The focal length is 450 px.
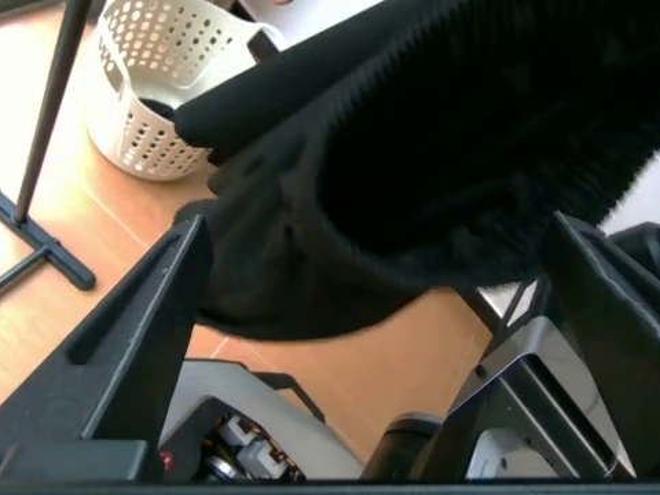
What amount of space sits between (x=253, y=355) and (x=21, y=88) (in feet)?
2.842

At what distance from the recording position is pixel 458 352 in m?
1.779

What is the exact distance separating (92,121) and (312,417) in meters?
0.861

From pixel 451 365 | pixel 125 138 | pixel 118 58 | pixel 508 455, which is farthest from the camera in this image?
pixel 451 365

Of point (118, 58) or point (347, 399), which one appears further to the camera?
point (347, 399)

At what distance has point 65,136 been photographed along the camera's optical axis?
1106 mm

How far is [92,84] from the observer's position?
3.251 feet

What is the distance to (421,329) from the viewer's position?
169.6 centimetres

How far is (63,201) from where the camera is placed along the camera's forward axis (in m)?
1.054

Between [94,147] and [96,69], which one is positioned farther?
[94,147]

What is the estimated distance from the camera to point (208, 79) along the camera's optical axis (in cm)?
125.3

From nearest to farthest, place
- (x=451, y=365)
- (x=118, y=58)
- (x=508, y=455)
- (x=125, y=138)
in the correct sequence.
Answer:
(x=508, y=455)
(x=118, y=58)
(x=125, y=138)
(x=451, y=365)

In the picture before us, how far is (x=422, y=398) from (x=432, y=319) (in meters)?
0.321

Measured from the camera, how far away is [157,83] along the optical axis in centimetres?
126.5

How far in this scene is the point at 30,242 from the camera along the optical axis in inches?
38.23

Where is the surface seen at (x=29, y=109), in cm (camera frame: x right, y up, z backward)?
(-71.0, 32.8, -107.8)

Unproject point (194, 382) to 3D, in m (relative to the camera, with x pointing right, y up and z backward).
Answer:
(-0.253, -0.256, -0.853)

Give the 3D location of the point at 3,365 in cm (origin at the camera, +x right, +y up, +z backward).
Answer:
(-63.5, -23.0, -88.7)

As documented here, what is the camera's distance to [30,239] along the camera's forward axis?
0.969m

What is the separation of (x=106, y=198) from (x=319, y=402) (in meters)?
0.797

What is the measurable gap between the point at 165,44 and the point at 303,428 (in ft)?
3.312

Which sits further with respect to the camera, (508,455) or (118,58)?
(118,58)

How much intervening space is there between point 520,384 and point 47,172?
3.602 feet
